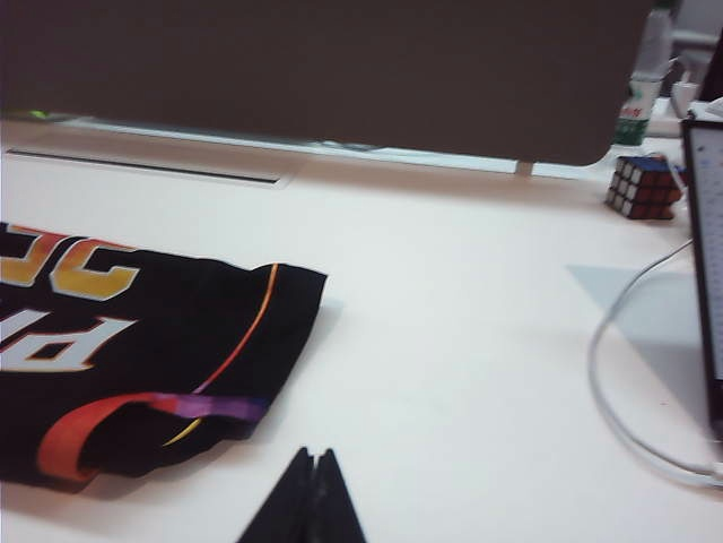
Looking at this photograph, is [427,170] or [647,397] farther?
[427,170]

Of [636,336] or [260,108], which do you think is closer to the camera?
[636,336]

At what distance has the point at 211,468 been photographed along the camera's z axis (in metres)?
0.273

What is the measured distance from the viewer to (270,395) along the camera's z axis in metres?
0.312

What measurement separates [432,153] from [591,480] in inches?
21.64

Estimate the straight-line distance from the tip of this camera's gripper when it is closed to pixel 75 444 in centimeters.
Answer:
19.9

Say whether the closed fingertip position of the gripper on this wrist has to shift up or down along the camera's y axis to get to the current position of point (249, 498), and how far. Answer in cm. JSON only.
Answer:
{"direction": "down", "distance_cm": 7.8}

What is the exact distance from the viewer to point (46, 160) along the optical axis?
0.666 m

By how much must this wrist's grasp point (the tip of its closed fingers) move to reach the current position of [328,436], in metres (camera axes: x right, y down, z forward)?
(-0.014, 0.059, 0.202)

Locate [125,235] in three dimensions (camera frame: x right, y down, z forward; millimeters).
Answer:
(-234, -33, 498)

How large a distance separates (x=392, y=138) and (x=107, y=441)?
1.827 feet

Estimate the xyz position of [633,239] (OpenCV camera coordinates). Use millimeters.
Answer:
(290, -33, 565)

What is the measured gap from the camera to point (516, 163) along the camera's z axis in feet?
2.399

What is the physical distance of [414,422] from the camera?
310 millimetres

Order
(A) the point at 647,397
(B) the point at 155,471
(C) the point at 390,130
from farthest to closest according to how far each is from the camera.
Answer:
1. (C) the point at 390,130
2. (A) the point at 647,397
3. (B) the point at 155,471

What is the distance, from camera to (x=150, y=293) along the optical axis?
0.394 m

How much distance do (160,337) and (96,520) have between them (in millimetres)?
133

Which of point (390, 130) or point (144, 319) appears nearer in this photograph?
point (144, 319)

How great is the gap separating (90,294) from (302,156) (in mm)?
409

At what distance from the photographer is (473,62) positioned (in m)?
0.644

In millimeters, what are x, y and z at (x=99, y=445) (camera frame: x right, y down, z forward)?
(-131, 86, 252)

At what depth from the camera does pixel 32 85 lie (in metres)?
0.764

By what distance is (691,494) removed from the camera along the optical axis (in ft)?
0.911

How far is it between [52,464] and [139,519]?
0.160ft

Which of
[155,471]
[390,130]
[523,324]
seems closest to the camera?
[155,471]

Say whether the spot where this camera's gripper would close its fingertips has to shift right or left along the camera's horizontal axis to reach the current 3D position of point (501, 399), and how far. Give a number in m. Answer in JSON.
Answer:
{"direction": "right", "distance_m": 0.095}

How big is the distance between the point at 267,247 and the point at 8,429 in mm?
272
